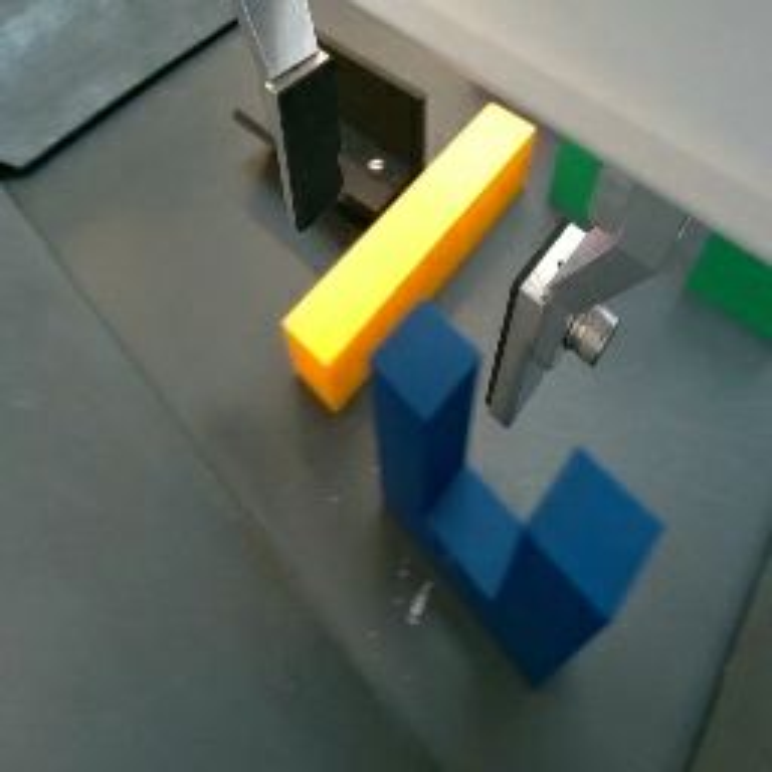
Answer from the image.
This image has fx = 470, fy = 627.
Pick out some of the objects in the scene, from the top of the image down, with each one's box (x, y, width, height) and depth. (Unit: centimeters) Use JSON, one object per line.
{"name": "yellow rectangular block", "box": [283, 106, 254, 304], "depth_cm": 28.8}
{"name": "green block", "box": [549, 139, 54, 90], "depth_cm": 32.3}
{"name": "green block", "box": [688, 235, 84, 103], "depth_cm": 27.8}
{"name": "blue U-shaped block", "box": [371, 305, 289, 380], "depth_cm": 15.1}

